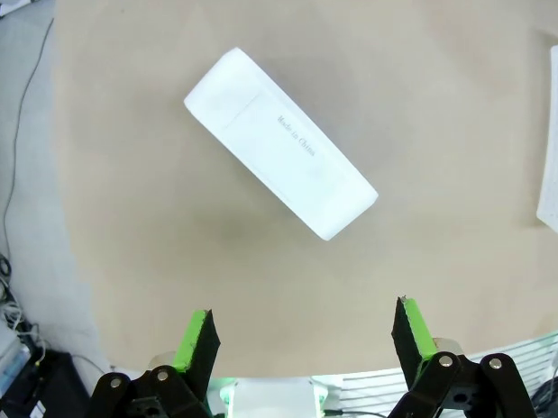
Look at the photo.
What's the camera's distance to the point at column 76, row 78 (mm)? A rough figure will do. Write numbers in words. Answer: Two hundred thirty-nine millimetres.
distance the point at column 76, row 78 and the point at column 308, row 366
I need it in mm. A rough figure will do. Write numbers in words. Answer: Three hundred seventy-eight millimetres.
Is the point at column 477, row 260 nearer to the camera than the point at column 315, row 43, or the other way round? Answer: The point at column 315, row 43.
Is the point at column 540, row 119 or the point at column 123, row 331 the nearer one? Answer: The point at column 540, row 119.
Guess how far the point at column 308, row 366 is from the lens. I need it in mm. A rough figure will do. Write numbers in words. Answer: Three hundred thirty-six millimetres.
